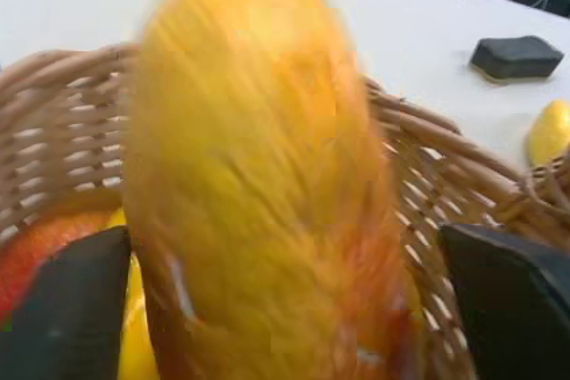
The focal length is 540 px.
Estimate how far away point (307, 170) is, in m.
0.08
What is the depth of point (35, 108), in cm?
18.5
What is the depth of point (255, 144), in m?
0.08
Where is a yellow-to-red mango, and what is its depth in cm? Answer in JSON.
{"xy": [259, 194], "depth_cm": 7.7}
